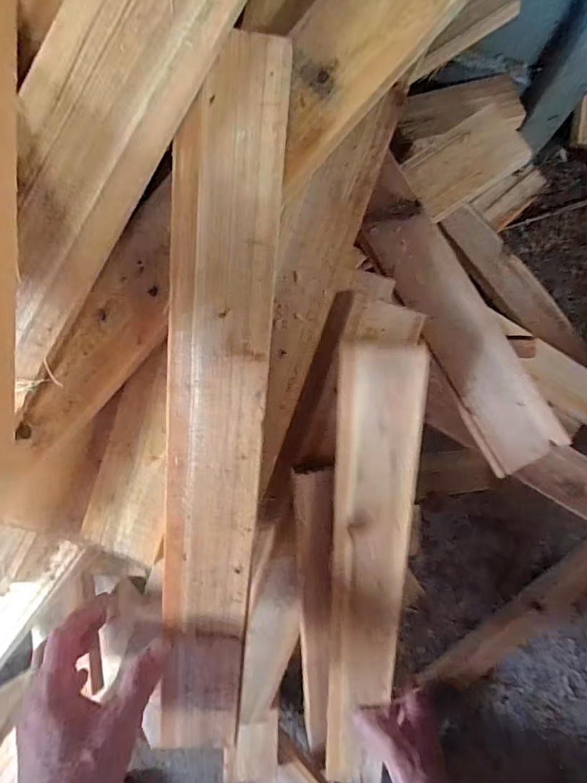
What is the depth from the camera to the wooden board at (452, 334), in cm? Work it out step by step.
Edge pixels: (370, 197), (536, 461)
Physical size parallel to the image plane ≈ 25.8 cm
Size in the image = √((536 − 370)² + (461 − 197)²) = 312 px
Focal length ≈ 440 px
Depth = focal length × physical size ÷ size in the image = 440 × 25.8 ÷ 312 = 36.4 cm
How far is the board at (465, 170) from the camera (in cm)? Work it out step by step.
Edge pixels: (414, 194), (515, 127)
Physical size parallel to the image plane ≈ 11.2 cm
Size in the image = √((515 − 414)² + (194 − 127)²) = 121 px
Depth = focal length × physical size ÷ size in the image = 440 × 11.2 ÷ 121 = 40.7 cm
